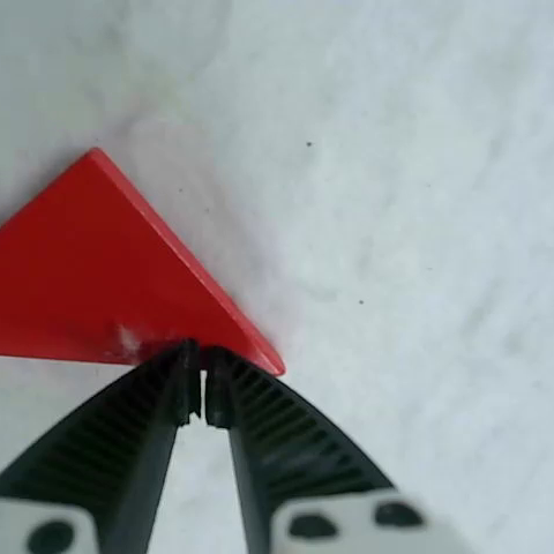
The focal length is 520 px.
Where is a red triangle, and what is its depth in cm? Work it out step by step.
Location: (76, 278)
Endpoints: (78, 360), (93, 149)
Size in the image = √((93 - 78)² + (360 - 149)²) = 212 px
Physical size ≈ 4.8 cm
Distance = focal length · physical size / size in the image = 520 · 4.8 / 212 = 11.8 cm
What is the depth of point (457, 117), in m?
0.115
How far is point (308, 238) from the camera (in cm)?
12.2
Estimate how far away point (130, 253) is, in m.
0.112
